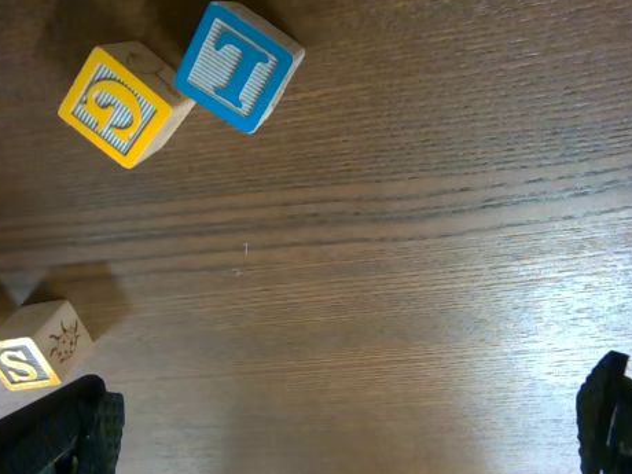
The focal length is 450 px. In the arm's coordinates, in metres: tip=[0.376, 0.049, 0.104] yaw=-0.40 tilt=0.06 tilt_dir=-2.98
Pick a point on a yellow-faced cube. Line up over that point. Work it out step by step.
Yellow-faced cube: at (125, 106)
Where the gripper would land: (342, 205)
Error right in the image ≈ -0.074 m
Error up in the image ≈ 0.047 m
Image right, in the arm's axes = (cos(yaw), sin(yaw)) = (cos(-0.40), sin(-0.40)) = (0.921, -0.389)
Image up, in the arm's axes = (-sin(yaw), cos(yaw)) = (0.389, 0.921)
Move = error right · image right + error up · image up = -0.074 · (0.921, -0.389) + 0.047 · (0.389, 0.921) = (-0.050, 0.072) m
Goal = tip + move = (0.376, 0.049) + (-0.050, 0.072) = (0.326, 0.121) m
Length of the move = √((-0.050)² + 0.072²) = 0.088 m
Lined up before the move (within 0.02 m)? 0.088 ≥ 0.02, so no
